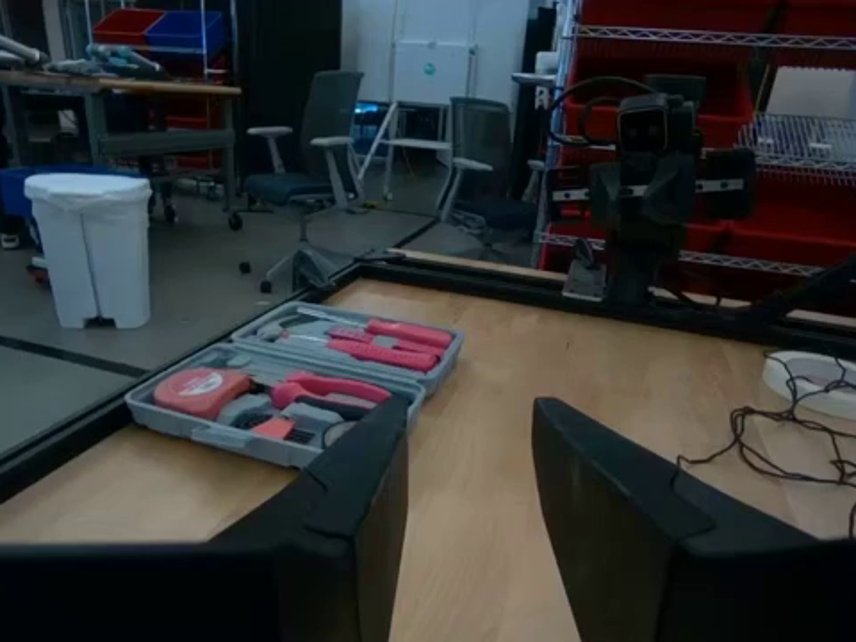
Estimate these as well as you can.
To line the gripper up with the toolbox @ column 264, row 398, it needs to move 5.3 inches to the left.
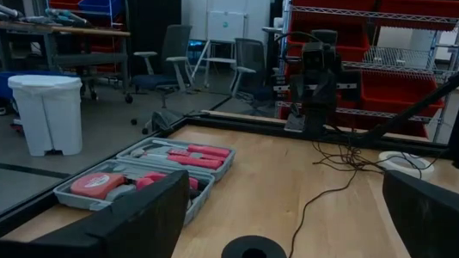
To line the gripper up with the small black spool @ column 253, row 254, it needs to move 1.0 inches to the left.
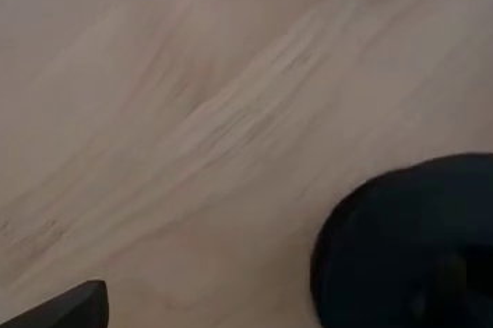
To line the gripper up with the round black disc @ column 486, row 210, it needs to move 2.1 inches to the right.
